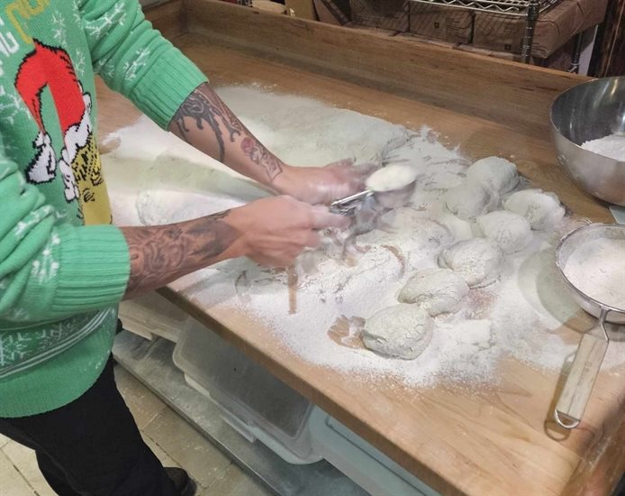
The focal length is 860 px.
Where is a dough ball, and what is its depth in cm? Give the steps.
Location: (399, 331)
Edge pixels: (362, 335), (433, 327)
Size in the image = √((433 − 362)² + (335 − 327)²) = 71 px
Physical size ≈ 9.1 cm
Distance = focal length × physical size ÷ size in the image = 860 × 9.1 ÷ 71 = 110.2 cm
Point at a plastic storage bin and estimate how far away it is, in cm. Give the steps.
Location: (246, 394)
Edge pixels: (181, 335), (320, 459)
Size in the image = √((320 − 181)² + (459 − 335)²) = 186 px
Physical size ≈ 34.9 cm
Distance = focal length × physical size ÷ size in the image = 860 × 34.9 ÷ 186 = 161.4 cm
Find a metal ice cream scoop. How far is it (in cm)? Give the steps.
Location: (377, 198)
Edge pixels: (330, 208), (413, 190)
Size in the image = √((413 − 330)² + (208 − 190)²) = 85 px
Physical size ≈ 13.1 cm
Distance = focal length × physical size ÷ size in the image = 860 × 13.1 ÷ 85 = 132.5 cm
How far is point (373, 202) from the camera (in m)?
1.310
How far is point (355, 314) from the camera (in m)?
1.164
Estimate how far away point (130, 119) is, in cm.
168.4
